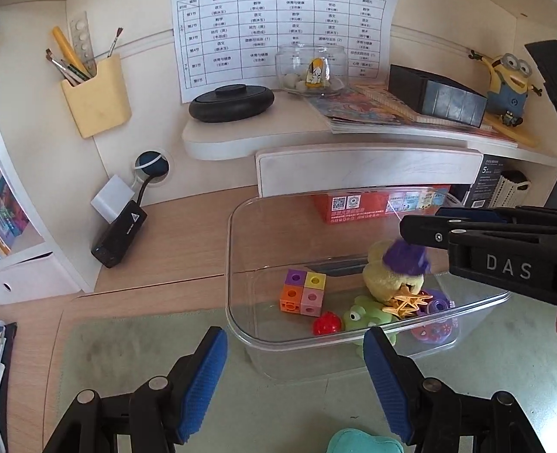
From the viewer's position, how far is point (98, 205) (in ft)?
1.04

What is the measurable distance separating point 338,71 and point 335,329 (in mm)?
282

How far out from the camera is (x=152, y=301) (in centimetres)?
27.7

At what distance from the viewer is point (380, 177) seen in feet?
0.74

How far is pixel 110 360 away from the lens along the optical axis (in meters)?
0.22

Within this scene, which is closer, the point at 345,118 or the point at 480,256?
the point at 480,256

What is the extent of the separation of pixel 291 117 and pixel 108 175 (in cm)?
32.4

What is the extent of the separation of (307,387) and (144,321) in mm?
190

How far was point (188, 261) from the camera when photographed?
323 mm

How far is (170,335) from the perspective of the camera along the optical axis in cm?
24.3

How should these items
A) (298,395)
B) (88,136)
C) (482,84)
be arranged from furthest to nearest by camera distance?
(482,84), (88,136), (298,395)

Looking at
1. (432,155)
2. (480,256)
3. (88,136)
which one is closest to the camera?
(480,256)

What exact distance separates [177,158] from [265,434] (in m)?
0.38

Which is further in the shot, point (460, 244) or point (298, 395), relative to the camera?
point (298, 395)

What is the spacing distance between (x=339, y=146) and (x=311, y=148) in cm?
2.3

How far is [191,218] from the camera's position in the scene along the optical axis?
0.39 m

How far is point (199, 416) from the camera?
2.79 inches

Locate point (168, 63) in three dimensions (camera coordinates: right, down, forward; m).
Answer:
(-0.150, -0.227, 0.290)

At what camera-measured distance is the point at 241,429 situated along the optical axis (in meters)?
0.17

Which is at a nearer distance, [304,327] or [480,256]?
[480,256]

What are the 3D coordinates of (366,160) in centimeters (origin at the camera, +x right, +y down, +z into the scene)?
(7.4, -5.8, 21.3)

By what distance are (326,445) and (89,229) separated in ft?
1.27

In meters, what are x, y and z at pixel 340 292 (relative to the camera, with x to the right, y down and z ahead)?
(0.066, 0.070, 0.274)
